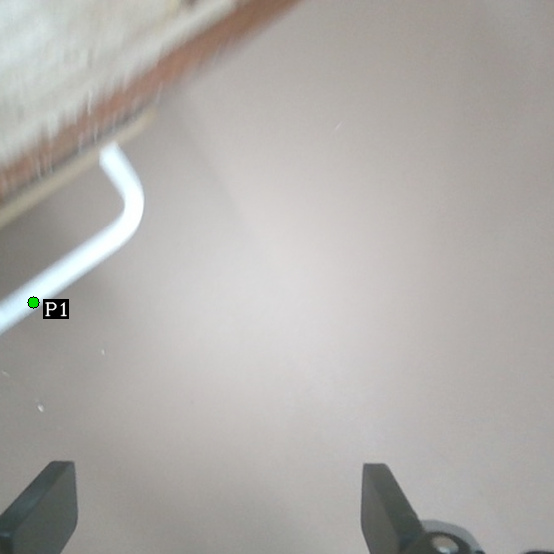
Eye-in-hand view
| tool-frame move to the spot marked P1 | 0.131 m left, then 0.052 m up, then 0.157 m forward |
